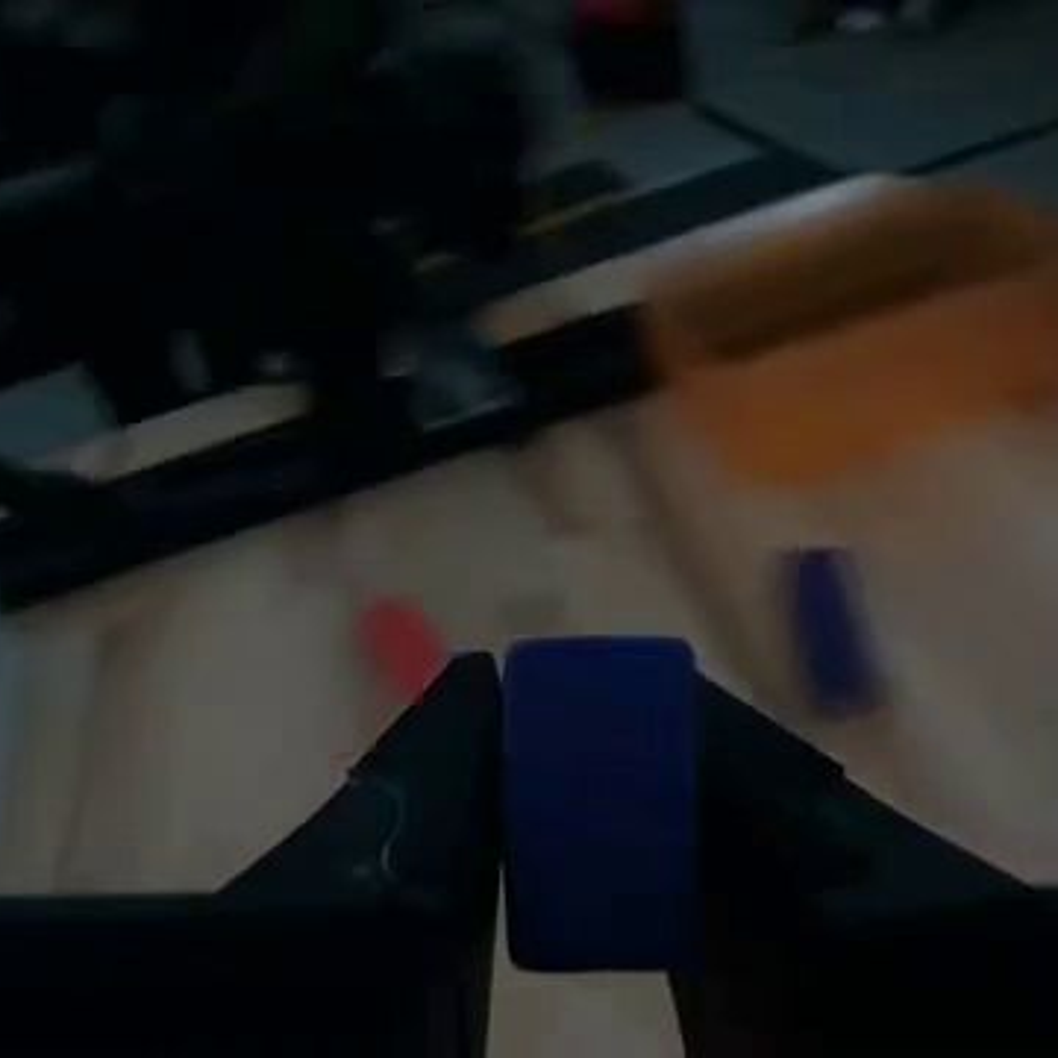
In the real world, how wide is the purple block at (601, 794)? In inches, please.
Around 0.6 inches across.
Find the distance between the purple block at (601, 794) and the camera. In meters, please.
About 0.075 meters from the camera.
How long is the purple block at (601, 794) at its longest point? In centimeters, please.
Around 2.6 centimeters, longest side.
